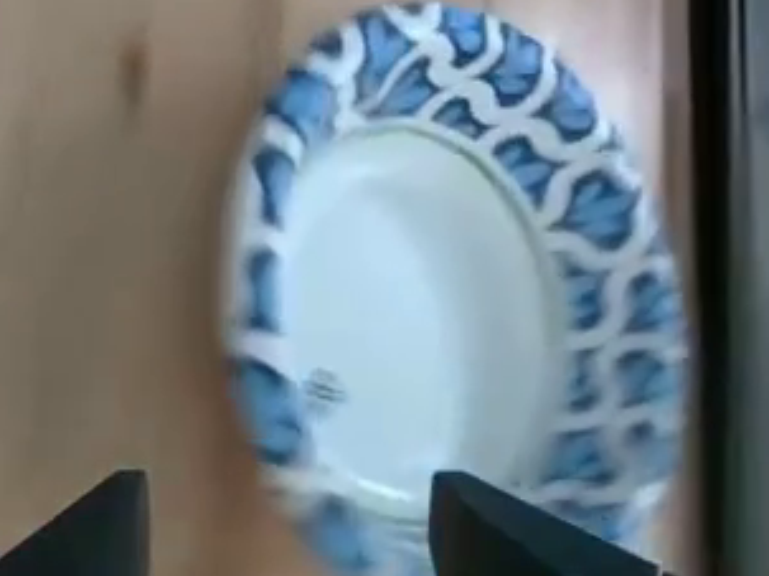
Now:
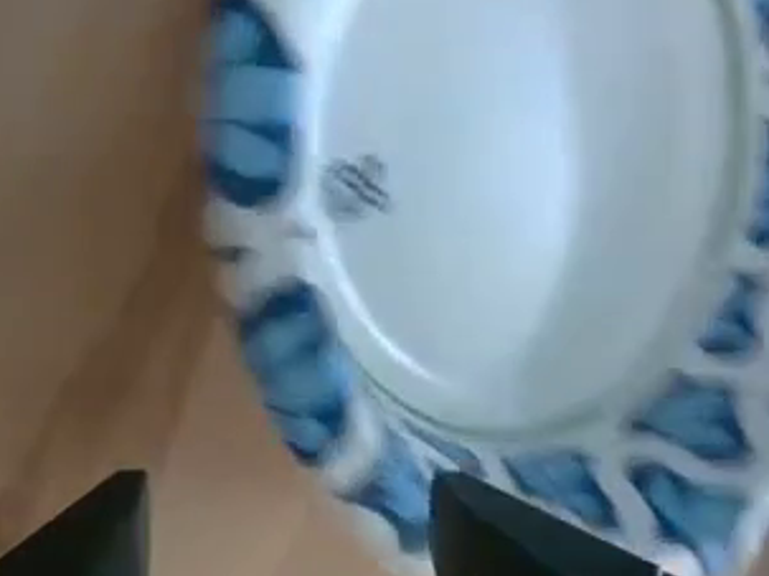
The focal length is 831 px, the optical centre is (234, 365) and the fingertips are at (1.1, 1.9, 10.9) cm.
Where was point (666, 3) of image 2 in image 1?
[467, 204]
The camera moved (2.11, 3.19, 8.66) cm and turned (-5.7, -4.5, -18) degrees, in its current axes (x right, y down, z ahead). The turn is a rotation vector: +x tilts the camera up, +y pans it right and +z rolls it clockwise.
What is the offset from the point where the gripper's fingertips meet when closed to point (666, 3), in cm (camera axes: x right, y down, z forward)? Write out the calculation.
In image 1: (467, 204)
Lens distortion: small
Corrected for the turn = (467, 204) rotated by (5.7, 4.5, 18) degrees = (598, 207)
Disparity in y = 207 - 3 = 204 px
Pixels from centre = 207 - 365 = -158 px
Depth = (focal length · move down - pixels from centre · move ahead) / disparity = (831 · 3.19 - (-158) · 8.66) / 204 = (2650.89 - (-1368.28)) / 204 = 4019.17 / 204 = 19.7 cm
Right of the camera ≈ 10.4 cm
Down from the camera ≈ -8.7 cm
Offset = (right, down, depth) - fingertips = (10.4, -8.7, 19.7) - (1.1, 1.9, 10.9) = (9.3, -10.6, 8.8) cm
If I closed now, would that point be between the fingertips? no
